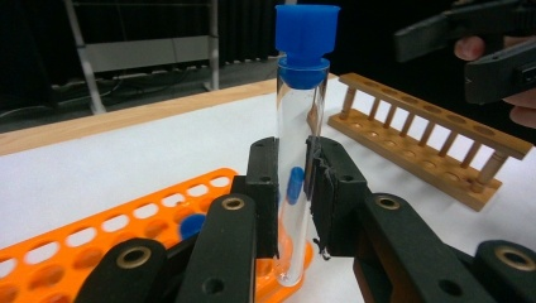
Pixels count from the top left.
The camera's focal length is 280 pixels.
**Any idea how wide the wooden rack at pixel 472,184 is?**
Approximately 8.9 cm.

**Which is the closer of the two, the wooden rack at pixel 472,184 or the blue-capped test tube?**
The blue-capped test tube.

